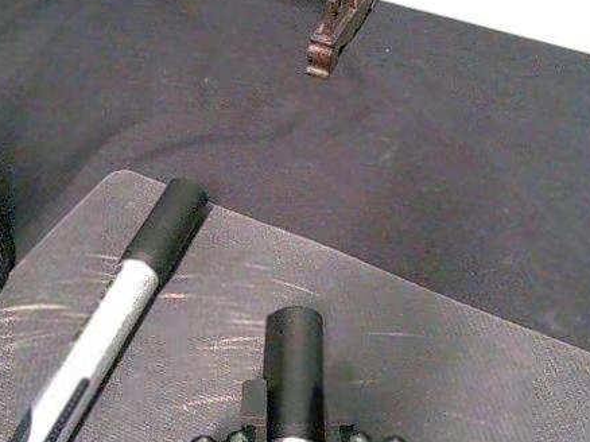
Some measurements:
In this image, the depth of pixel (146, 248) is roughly 20.3 centimeters.
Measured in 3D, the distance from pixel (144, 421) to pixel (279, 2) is 28.8 centimeters.
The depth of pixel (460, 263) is 23.0 centimeters.
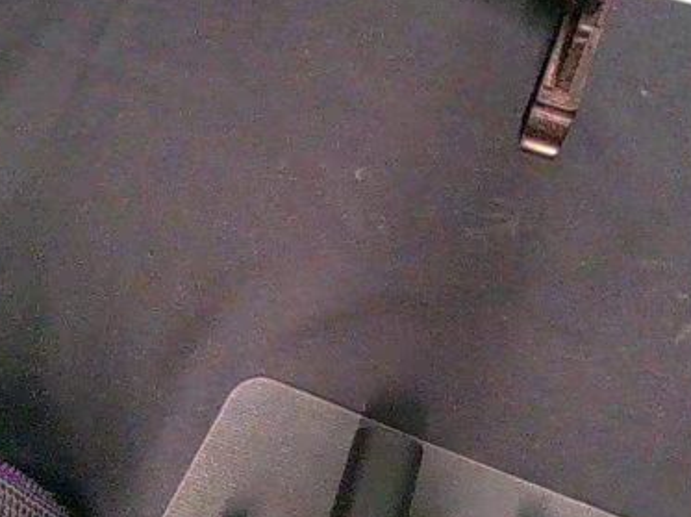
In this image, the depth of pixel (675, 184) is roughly 25.1 centimeters.
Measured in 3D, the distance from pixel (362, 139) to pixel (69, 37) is 12.1 centimeters.
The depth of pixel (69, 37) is 28.4 centimeters.
